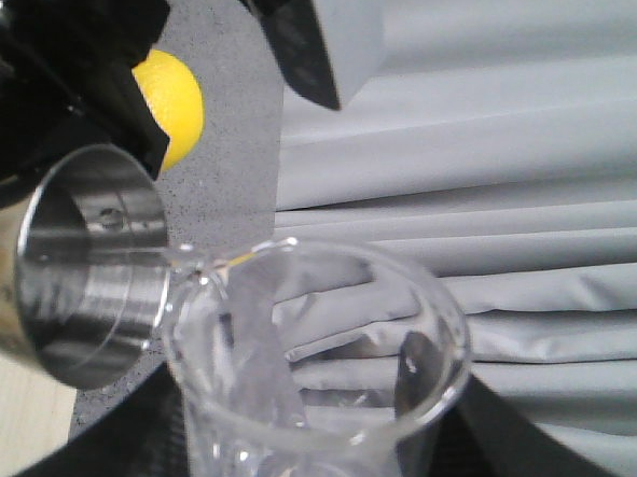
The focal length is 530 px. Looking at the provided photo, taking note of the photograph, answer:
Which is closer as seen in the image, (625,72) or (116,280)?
(116,280)

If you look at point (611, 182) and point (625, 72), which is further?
point (625, 72)

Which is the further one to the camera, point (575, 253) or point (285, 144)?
point (285, 144)

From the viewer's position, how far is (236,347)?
0.357 ft

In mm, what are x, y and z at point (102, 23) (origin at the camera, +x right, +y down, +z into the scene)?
(-50, -50, 122)

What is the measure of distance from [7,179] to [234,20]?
0.515 m

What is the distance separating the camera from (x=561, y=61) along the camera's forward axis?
68.0cm

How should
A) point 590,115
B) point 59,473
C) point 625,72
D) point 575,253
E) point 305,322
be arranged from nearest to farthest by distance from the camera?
point 59,473 < point 305,322 < point 575,253 < point 590,115 < point 625,72

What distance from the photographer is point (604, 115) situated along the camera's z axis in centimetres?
59.5

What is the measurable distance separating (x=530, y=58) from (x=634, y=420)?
1.449 feet

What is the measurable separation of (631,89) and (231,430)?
694 mm

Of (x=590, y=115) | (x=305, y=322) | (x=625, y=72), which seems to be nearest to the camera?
(x=305, y=322)

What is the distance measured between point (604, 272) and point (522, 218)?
0.094 metres

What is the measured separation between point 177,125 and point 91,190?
169mm

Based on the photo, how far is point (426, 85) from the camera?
2.309 feet

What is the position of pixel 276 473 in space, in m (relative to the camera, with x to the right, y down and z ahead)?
(-0.006, 0.033, 0.075)

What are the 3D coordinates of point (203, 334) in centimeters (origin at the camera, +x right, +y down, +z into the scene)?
(-2.0, 1.6, 9.0)

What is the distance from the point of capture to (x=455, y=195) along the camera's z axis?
25.05 inches

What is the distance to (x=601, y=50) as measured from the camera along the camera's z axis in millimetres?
665

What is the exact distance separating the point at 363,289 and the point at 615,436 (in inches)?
19.15

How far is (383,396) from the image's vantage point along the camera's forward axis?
0.109 m

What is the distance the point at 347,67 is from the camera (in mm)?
125

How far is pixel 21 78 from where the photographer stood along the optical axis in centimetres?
11.3
